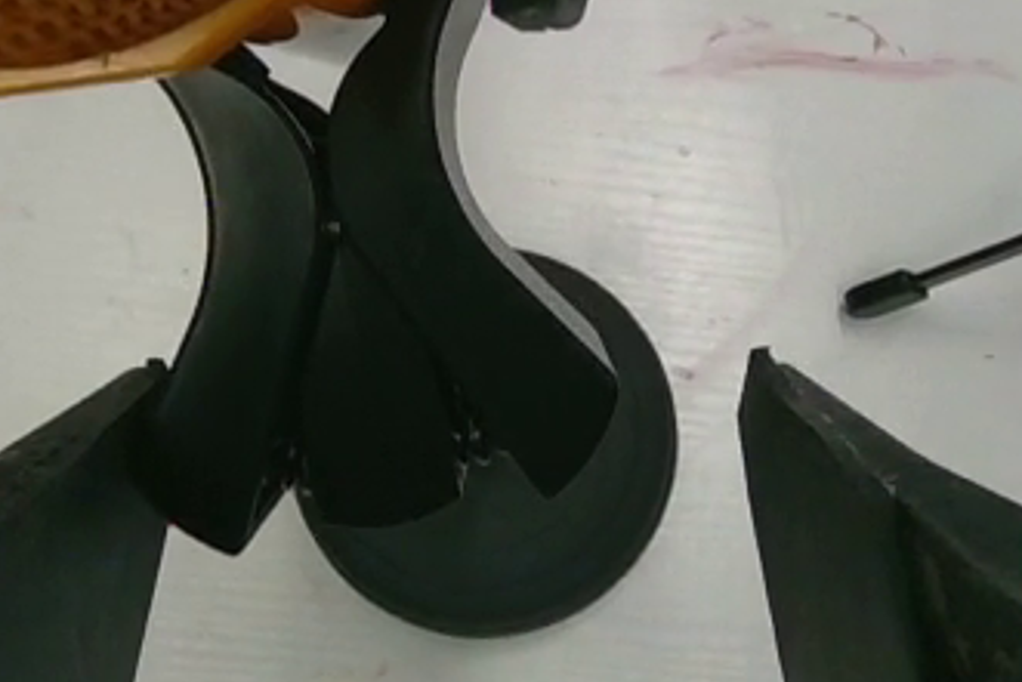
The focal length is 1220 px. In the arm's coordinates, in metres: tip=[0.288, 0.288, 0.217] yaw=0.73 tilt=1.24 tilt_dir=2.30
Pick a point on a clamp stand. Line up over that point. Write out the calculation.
Clamp stand: at (415, 347)
Where the gripper would land: (459, 397)
Error right in the picture ≈ -0.005 m
Error up in the picture ≈ 0.003 m
Picture right, in the arm's axes = (cos(yaw), sin(yaw)) = (cos(0.73), sin(0.73)) = (0.745, 0.667)
Picture up, in the arm's axes = (-sin(yaw), cos(yaw)) = (-0.667, 0.745)
Move = error right * picture right + error up * picture up = -0.005 * (0.745, 0.667) + 0.003 * (-0.667, 0.745) = (-0.006, -0.001) m
New position = tip + move = (0.288, 0.288) + (-0.006, -0.001) = (0.282, 0.287) m
Distance to move = sqrt((-0.006)^2 + (-0.001)^2) = 0.006 m
Lined up already (within 0.02 m)? 0.006 < 0.02, so yes
